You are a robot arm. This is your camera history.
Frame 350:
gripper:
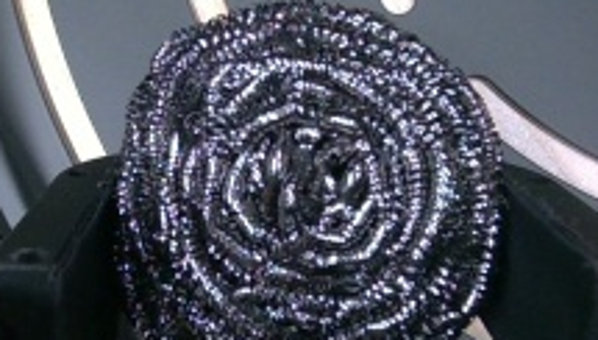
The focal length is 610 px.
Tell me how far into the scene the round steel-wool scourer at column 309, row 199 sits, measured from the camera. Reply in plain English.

From the lens, the round steel-wool scourer at column 309, row 199 is about 6.7 centimeters away.

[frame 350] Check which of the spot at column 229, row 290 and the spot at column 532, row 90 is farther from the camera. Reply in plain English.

Between the spot at column 229, row 290 and the spot at column 532, row 90, the one lying at greater depth is the spot at column 532, row 90.

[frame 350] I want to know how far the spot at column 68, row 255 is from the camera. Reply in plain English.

The distance between the lens and the spot at column 68, row 255 is 6.3 centimeters.

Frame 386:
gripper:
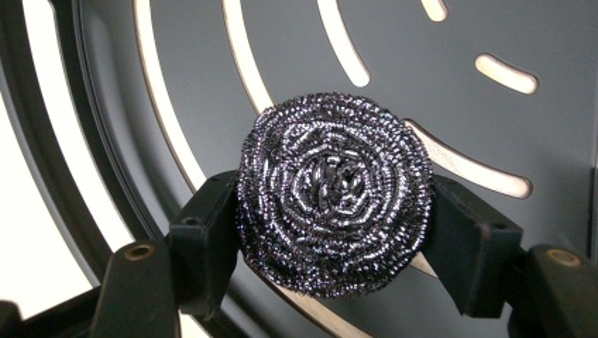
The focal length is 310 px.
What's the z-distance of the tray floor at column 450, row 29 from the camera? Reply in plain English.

The picture puts the tray floor at column 450, row 29 at a depth of 12.1 centimeters.

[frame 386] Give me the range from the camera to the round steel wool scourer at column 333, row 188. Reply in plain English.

From the lens, the round steel wool scourer at column 333, row 188 is about 6.7 centimeters away.

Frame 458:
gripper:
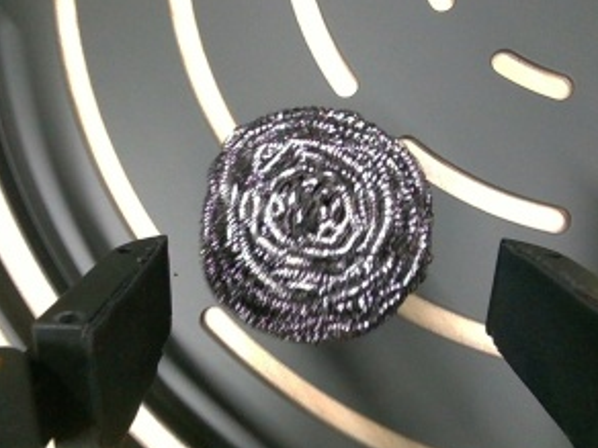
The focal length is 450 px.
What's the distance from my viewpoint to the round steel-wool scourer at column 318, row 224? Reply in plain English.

The distance between the lens and the round steel-wool scourer at column 318, row 224 is 10.1 centimeters.

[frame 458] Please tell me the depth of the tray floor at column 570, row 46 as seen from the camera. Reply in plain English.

Relative to the camera, the tray floor at column 570, row 46 sits at a depth of 13.7 centimeters.

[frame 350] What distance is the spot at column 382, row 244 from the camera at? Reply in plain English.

From where the picture was taken, the spot at column 382, row 244 is about 6.9 centimeters away.

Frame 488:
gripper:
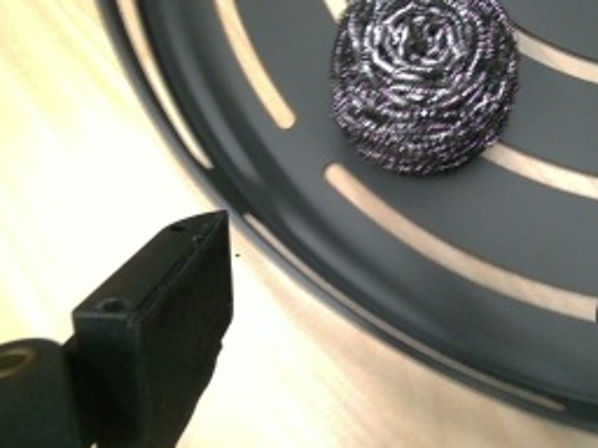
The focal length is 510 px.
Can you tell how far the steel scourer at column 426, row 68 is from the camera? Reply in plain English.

The camera is separated from the steel scourer at column 426, row 68 by 14.0 centimeters.

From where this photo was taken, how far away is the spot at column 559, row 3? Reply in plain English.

The distance from the camera to the spot at column 559, row 3 is 16.7 centimeters.

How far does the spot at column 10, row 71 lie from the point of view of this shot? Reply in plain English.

The spot at column 10, row 71 appears at a camera distance of 22.5 centimeters.

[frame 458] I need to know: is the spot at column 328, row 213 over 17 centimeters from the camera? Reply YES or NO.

NO

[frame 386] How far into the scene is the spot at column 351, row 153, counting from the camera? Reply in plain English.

In camera coordinates, the spot at column 351, row 153 has a depth of 6.8 centimeters.

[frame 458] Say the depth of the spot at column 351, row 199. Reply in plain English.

The picture puts the spot at column 351, row 199 at a depth of 10.1 centimeters.

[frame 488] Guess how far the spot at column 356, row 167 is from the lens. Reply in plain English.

The spot at column 356, row 167 has a depth from the camera of 18.1 centimeters.

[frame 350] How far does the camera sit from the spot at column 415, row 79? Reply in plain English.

The camera sees the spot at column 415, row 79 at a depth of 7.2 centimeters.

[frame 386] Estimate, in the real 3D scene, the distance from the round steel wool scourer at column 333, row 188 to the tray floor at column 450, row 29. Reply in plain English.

In the real scene, the round steel wool scourer at column 333, row 188 and the tray floor at column 450, row 29 are separated by 9.7 centimeters, point to point.

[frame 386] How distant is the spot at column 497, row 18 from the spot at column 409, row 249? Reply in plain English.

The spot at column 409, row 249 and the spot at column 497, row 18 are 10.7 centimeters apart.

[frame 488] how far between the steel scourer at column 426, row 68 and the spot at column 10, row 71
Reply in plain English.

Measured in 3D, the distance from the steel scourer at column 426, row 68 to the spot at column 10, row 71 is 17.8 centimeters.

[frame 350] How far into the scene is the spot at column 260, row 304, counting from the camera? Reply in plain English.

The spot at column 260, row 304 has a depth from the camera of 6.7 centimeters.

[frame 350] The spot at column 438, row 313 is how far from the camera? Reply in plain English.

Measured from the camera, the spot at column 438, row 313 is 7.0 centimeters away.

